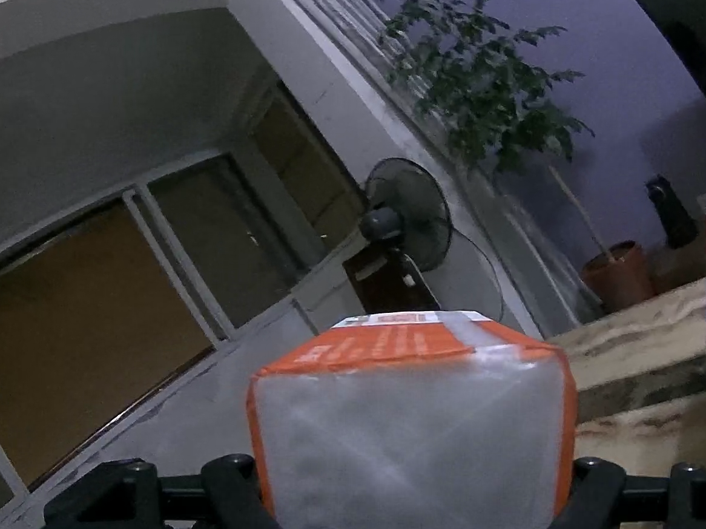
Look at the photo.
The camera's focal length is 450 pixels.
Could you tell me the width of the black fan?
A. 307 mm
B. 191 mm
A
Which is further into the scene, the black fan or the box located at <409, 436>?
A. the black fan
B. the box
A
